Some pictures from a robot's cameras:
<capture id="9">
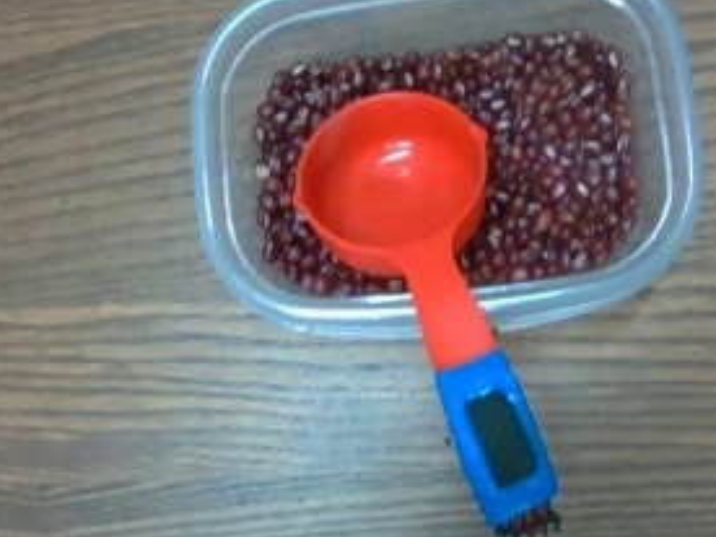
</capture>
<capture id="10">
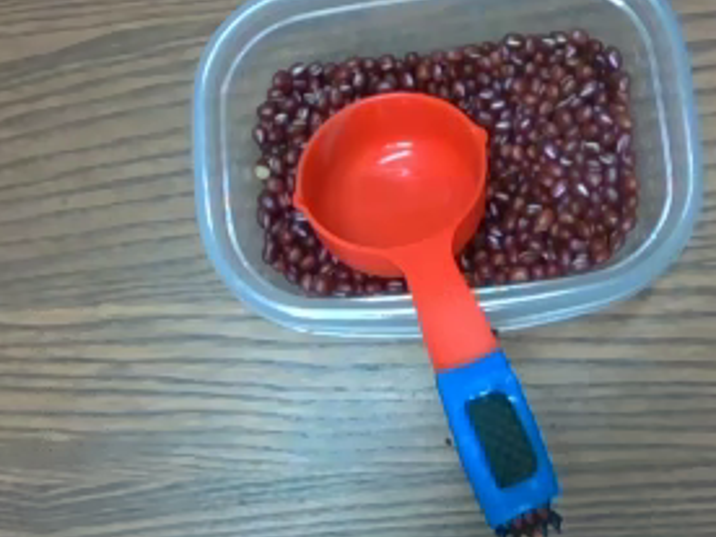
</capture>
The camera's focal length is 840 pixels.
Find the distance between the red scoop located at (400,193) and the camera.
Looks like 30.1cm.
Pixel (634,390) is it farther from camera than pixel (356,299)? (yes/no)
Yes
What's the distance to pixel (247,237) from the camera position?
Around 28.2cm.
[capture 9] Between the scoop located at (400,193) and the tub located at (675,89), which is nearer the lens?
The tub.
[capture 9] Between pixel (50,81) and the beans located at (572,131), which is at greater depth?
That's pixel (50,81).
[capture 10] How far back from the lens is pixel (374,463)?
Approximately 32.9cm.
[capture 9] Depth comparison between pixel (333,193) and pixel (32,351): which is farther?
Pixel (32,351) is the farther one.
